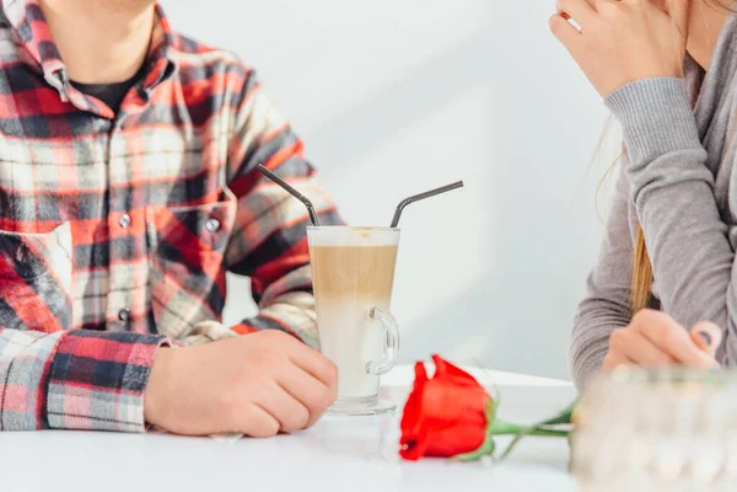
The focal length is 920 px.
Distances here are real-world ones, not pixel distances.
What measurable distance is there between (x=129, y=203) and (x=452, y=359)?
155cm

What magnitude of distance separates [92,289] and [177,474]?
66 centimetres

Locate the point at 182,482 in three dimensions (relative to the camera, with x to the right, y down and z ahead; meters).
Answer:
(-0.13, 0.16, 0.63)

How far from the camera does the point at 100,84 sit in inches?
50.4

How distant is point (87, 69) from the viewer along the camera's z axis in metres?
1.27

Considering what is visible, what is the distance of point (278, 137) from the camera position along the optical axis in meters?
1.37

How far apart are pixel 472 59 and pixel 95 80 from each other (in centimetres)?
161

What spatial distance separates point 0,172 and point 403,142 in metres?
1.59

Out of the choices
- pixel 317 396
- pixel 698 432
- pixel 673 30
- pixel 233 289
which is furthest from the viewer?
pixel 233 289

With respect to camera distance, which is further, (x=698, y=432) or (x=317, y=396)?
(x=317, y=396)

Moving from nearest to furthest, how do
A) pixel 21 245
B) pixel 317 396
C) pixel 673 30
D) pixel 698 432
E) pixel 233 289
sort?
pixel 698 432
pixel 317 396
pixel 673 30
pixel 21 245
pixel 233 289

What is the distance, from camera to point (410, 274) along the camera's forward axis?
2701mm

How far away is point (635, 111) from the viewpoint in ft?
2.98

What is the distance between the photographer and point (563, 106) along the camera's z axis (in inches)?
105

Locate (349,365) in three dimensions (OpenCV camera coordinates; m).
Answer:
(-0.02, 0.11, 0.87)

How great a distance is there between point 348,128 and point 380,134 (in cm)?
10

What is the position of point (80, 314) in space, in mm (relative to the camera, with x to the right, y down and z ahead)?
(-397, 94, 1263)

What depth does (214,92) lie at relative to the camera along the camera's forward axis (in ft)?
4.41

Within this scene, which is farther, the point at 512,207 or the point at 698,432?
the point at 512,207

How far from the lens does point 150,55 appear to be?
131 centimetres

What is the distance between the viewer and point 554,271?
268 centimetres

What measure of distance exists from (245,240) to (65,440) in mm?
591
